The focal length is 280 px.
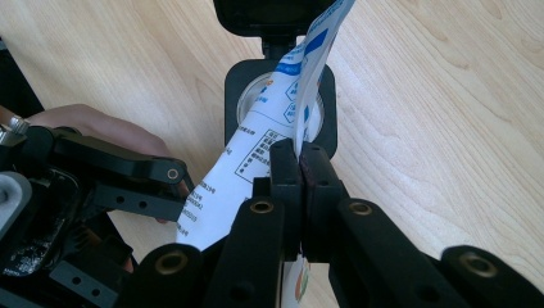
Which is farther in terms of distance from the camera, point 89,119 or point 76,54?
point 76,54

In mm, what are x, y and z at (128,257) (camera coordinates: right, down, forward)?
(-87, 64, 170)

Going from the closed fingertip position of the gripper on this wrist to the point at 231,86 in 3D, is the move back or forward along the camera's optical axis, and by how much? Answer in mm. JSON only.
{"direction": "forward", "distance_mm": 71}

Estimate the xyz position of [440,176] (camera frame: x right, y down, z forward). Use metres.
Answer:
(0.157, 0.021, 0.257)

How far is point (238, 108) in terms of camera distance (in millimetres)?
183

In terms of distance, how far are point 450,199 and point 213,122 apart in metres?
0.232

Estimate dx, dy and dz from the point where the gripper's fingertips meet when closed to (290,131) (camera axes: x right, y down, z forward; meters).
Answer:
(-0.001, -0.016, 0.004)

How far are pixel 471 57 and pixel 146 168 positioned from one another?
0.303 meters

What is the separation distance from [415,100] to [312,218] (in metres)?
0.233

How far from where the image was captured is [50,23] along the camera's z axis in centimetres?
27.7

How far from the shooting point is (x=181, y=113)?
0.873 ft

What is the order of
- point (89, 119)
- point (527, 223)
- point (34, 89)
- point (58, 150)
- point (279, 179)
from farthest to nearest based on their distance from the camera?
point (34, 89) > point (527, 223) > point (89, 119) > point (58, 150) > point (279, 179)

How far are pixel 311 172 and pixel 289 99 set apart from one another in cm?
4.8

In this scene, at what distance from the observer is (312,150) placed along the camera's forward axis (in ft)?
0.334

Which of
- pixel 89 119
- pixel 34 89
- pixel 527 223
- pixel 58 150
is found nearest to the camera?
pixel 58 150

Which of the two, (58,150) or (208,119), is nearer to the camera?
(58,150)

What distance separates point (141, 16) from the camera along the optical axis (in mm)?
276

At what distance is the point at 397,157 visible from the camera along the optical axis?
25.9 centimetres

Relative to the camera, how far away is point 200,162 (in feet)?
0.859

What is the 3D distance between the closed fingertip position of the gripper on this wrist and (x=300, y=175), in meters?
0.027

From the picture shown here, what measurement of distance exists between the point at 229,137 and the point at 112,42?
18.8cm

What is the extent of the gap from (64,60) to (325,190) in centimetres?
31.1

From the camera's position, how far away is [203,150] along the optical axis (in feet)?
0.861

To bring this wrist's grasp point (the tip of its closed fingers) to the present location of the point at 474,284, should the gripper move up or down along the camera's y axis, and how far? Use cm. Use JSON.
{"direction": "down", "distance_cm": 1.8}

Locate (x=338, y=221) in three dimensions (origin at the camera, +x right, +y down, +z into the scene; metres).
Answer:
(0.017, 0.018, 0.073)

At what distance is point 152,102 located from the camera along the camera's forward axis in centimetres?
26.8

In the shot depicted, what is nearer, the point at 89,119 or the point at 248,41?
the point at 89,119
